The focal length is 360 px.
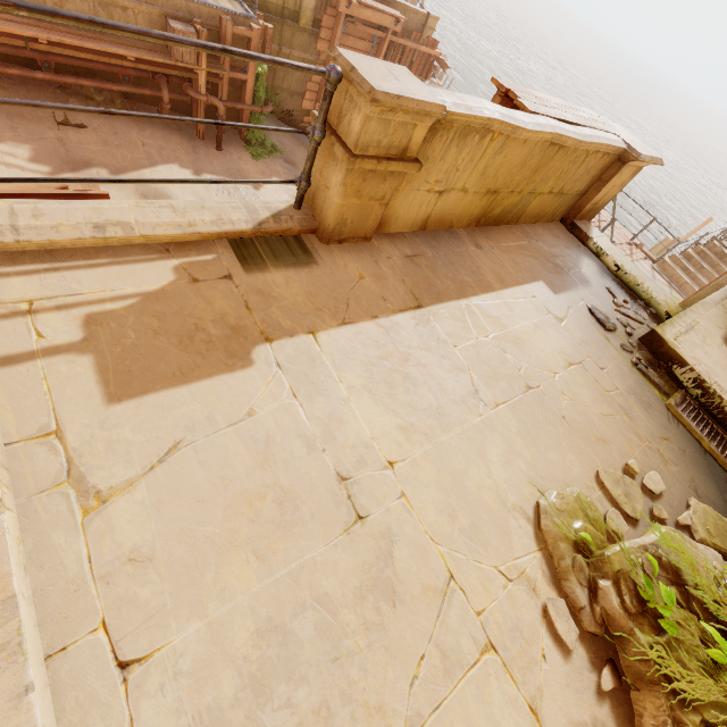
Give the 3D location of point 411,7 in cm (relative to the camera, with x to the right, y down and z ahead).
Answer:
(175, -1287, 1314)

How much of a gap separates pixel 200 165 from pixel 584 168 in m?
9.88

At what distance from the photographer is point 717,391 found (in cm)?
375

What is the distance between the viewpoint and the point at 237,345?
2164 millimetres

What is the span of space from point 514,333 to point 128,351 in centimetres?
297

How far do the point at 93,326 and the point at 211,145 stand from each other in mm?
11347

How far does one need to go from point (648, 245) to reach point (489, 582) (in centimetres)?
4853

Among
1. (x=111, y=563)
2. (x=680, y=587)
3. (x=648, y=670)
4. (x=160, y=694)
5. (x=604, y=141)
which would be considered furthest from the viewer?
(x=604, y=141)

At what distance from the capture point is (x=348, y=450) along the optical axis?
2051mm

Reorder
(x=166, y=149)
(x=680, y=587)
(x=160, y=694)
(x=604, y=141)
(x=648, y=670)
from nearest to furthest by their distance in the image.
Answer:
1. (x=160, y=694)
2. (x=648, y=670)
3. (x=680, y=587)
4. (x=604, y=141)
5. (x=166, y=149)

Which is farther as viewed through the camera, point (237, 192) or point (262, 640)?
point (237, 192)

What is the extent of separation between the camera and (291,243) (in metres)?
2.86

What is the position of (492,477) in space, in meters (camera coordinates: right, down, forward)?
(0.82, 0.73, 2.32)

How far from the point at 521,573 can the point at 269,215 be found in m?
2.89

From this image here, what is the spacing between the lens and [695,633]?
6.37ft

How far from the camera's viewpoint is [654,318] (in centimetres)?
470

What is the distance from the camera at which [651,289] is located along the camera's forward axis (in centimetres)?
492

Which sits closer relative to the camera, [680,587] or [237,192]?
[680,587]

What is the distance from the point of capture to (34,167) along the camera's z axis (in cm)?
764

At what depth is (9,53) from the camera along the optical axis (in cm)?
785

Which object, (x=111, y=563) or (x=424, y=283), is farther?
(x=424, y=283)

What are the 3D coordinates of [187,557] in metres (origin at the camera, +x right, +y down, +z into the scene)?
(-0.73, 0.80, 1.51)

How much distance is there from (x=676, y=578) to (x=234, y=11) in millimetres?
13636
